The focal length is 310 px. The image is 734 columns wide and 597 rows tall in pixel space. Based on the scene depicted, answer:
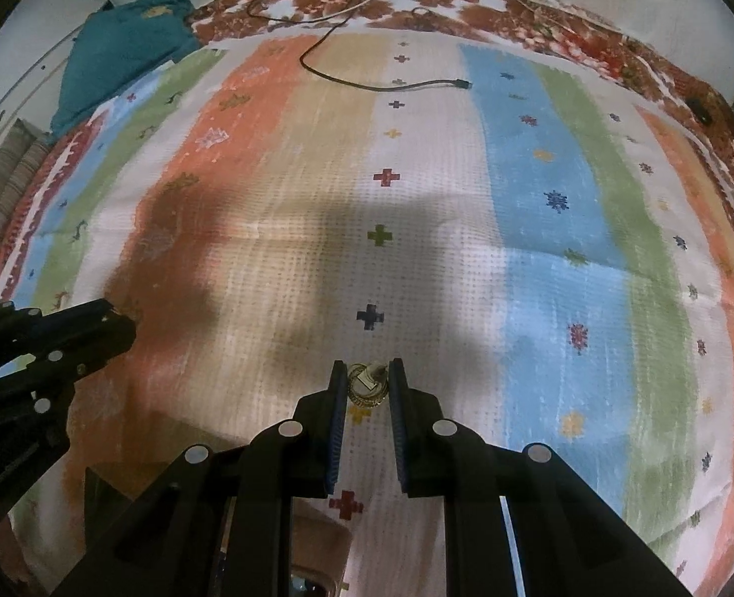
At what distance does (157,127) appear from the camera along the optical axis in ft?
0.950

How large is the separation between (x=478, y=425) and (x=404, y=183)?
0.177 m

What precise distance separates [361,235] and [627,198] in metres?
0.280

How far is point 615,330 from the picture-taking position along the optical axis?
17.1 centimetres

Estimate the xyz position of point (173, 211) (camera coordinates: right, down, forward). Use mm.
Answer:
(-173, -77, 228)

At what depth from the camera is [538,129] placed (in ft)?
0.832

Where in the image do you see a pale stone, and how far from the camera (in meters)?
[368,386], 0.120 meters

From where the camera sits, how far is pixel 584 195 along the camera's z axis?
0.713ft

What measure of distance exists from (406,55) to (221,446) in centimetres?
47.0

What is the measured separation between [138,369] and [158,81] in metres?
0.517

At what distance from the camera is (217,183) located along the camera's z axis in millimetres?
237

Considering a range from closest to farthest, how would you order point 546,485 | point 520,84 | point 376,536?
point 546,485
point 376,536
point 520,84

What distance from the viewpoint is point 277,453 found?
0.068 metres

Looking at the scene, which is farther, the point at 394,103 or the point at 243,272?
the point at 394,103

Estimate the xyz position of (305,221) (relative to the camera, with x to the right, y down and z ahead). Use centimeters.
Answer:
(-4.5, -5.5, 21.5)

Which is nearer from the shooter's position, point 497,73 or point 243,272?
point 243,272

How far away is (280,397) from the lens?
0.563 feet

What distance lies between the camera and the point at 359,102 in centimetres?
27.3
